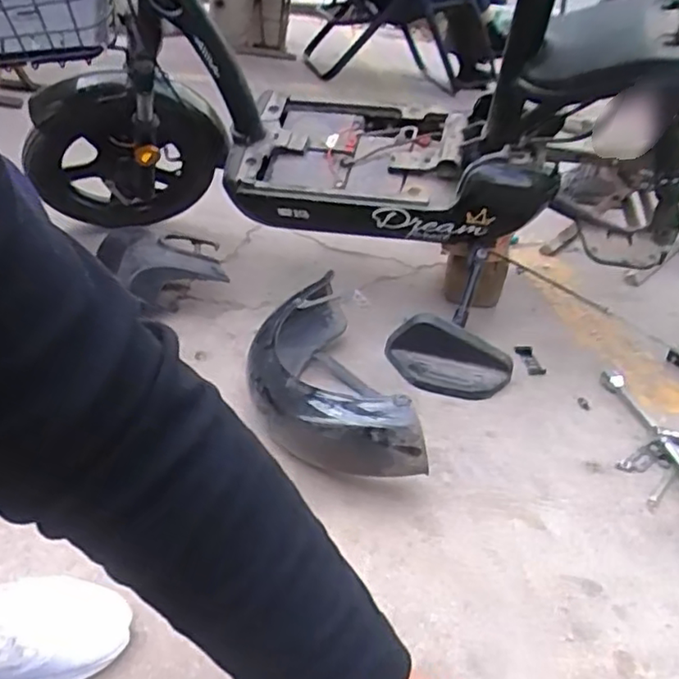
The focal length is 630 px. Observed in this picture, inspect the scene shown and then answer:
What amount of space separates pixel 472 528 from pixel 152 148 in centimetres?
77.7

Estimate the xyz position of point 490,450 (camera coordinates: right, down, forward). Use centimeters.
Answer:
(21.1, 15.5, 88.4)

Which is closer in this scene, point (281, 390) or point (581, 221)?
point (281, 390)

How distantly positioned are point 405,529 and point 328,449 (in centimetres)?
12.9

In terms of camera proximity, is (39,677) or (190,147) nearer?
(39,677)

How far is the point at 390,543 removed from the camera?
0.72m

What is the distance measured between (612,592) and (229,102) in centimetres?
87.1

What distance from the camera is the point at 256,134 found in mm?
1063

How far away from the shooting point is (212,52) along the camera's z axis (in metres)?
0.90

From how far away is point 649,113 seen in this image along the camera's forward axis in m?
0.93

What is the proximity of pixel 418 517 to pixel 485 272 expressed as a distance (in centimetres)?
53.8

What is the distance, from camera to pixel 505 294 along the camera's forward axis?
1.29 meters

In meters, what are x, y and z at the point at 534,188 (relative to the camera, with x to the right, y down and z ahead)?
(0.306, -0.237, 0.994)

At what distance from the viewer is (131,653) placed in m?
0.59

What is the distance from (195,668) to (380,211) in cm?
71.6

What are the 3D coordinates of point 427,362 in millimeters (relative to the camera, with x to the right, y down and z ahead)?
(142, 38, 1020)

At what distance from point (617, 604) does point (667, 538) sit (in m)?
0.14

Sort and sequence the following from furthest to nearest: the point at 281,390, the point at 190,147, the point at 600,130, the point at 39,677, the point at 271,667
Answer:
the point at 190,147
the point at 600,130
the point at 281,390
the point at 39,677
the point at 271,667

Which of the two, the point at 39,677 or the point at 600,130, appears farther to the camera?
the point at 600,130

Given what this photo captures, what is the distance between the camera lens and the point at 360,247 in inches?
51.49

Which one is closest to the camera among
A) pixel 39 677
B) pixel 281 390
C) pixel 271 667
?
pixel 271 667

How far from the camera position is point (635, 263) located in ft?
3.39

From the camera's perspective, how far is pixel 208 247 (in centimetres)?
114.6
